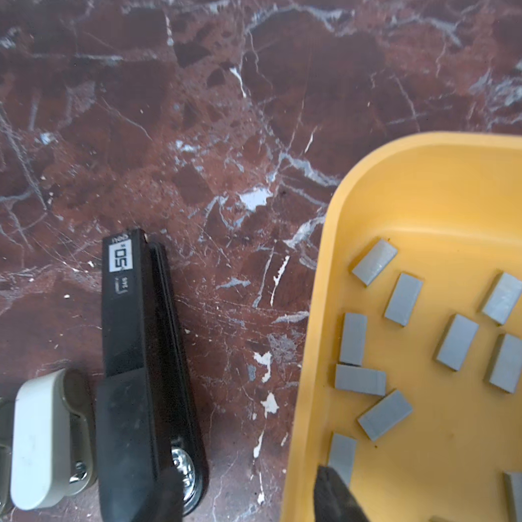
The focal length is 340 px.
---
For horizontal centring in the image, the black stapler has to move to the right.
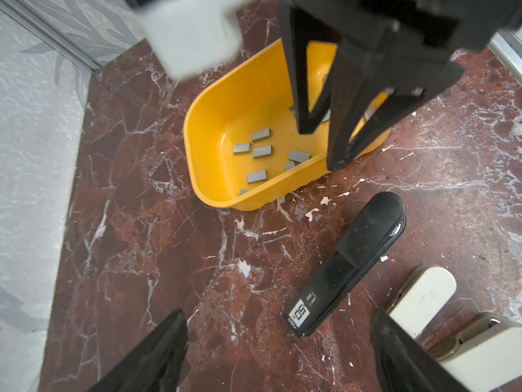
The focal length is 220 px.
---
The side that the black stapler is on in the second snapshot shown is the right.
